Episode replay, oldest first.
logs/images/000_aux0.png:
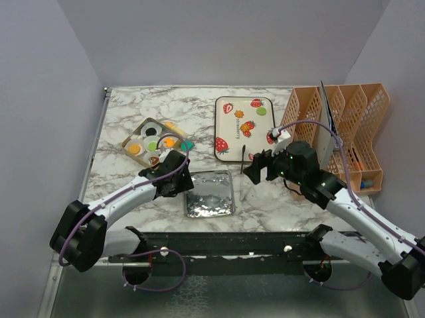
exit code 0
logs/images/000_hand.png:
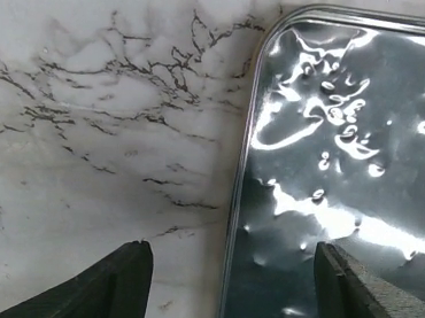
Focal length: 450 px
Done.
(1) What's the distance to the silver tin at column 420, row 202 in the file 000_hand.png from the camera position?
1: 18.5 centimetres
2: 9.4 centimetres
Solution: 1
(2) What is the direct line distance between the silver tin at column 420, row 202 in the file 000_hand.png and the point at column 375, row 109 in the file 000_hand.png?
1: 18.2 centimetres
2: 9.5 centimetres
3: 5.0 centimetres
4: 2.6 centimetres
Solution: 3
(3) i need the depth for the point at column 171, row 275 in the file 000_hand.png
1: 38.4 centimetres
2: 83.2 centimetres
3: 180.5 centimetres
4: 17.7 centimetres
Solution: 4
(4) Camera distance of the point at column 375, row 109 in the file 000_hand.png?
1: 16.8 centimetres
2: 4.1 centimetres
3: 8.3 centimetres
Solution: 1
